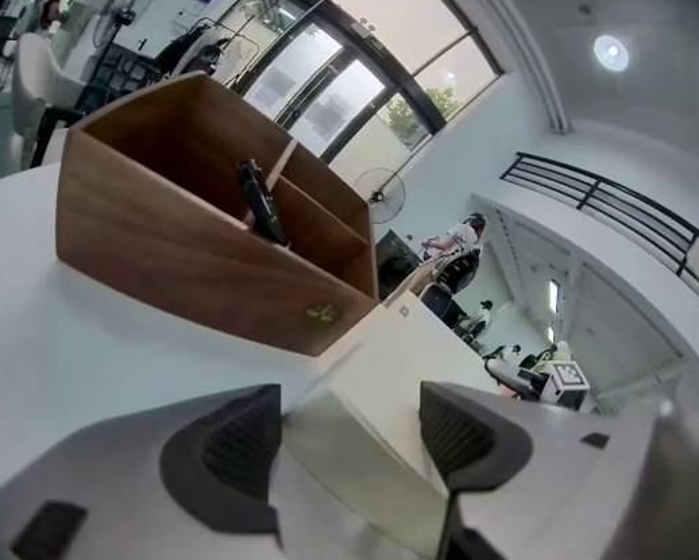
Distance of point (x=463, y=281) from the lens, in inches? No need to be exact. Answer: 60 inches
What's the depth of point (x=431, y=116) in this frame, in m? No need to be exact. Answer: 2.48 meters
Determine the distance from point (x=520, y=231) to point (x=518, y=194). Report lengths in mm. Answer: 934 millimeters
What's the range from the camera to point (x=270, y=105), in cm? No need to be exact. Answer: 211 centimeters
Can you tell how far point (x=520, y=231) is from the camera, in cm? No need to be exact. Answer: 300 centimeters
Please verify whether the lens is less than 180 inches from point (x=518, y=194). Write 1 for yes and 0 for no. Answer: 1
